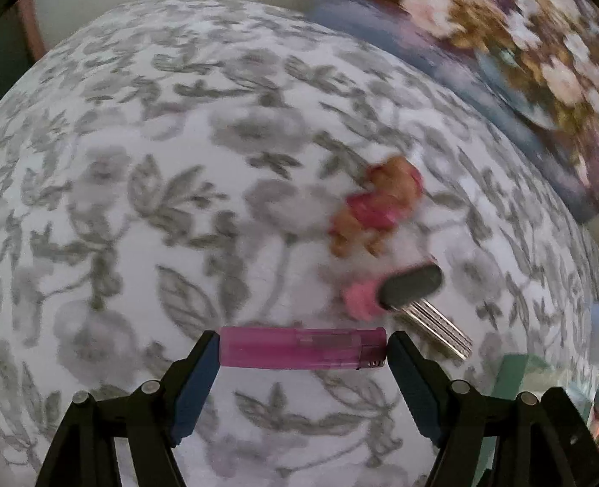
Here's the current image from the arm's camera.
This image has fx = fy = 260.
Prompt: i need the depth for the spot at pixel column 435, row 196
Report lengths in millimeters. No need to be exact.
Response: Roughly 204 mm.

Prompt: How much distance separates the camera from the spot at pixel column 495, row 229, in millimeters? No need to be exact.
Response: Roughly 209 mm.

Prompt: I'd like the distance from the camera to the spot at pixel column 478, row 323. Report lengths in millimeters. No need to be exact.
Response: Roughly 173 mm.

Prompt: Say the depth of the spot at pixel column 392, row 458. Report lengths in millimeters. No need to be exact.
Response: Roughly 129 mm.

Prompt: Which is further off, the spot at pixel column 149, row 183 or the spot at pixel column 282, row 105?
Response: The spot at pixel column 282, row 105.

Prompt: What's the z-distance of the spot at pixel column 302, row 139 from the camera, in millimeters? No need to be exact.
Response: Roughly 199 mm.

